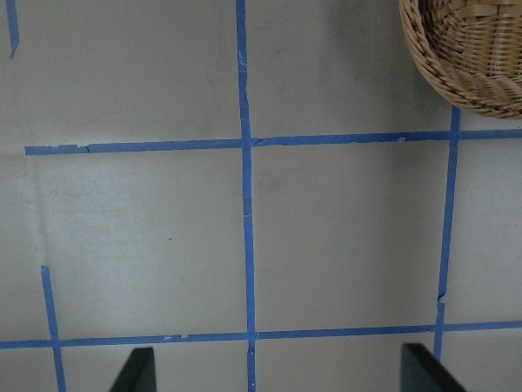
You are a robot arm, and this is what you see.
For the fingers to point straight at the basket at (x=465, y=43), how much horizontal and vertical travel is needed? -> 8.6 inches right, 7.9 inches up
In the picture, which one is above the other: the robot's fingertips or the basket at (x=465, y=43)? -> the basket at (x=465, y=43)
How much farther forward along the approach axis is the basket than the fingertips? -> 11.3 inches
